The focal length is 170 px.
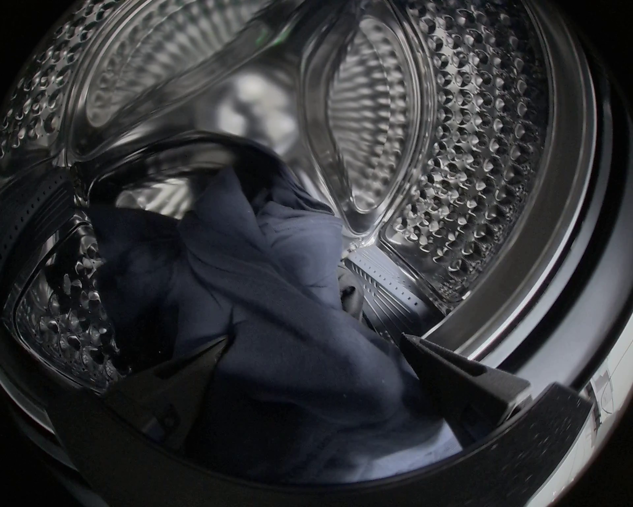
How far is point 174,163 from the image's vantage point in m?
0.132

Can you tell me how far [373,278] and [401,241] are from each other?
9.5 cm

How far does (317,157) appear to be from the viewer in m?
0.175

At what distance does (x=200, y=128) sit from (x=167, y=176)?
0.065 metres

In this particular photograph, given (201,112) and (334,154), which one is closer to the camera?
(201,112)

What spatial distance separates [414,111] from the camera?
198mm

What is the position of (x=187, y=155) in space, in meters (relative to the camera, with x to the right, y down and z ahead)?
(-0.128, -0.098, 0.131)

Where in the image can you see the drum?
[475,131]

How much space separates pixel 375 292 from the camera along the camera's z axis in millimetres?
211

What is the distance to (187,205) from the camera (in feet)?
0.544

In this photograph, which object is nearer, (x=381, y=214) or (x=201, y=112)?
(x=201, y=112)

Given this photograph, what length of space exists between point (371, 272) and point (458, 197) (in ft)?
0.536

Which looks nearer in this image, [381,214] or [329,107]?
[329,107]

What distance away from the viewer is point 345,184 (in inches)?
8.71

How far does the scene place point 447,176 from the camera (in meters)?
0.198

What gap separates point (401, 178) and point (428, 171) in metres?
0.048

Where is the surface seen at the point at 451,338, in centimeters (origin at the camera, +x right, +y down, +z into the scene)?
(9.6, 6.1, 9.3)

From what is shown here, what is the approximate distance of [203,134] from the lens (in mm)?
122
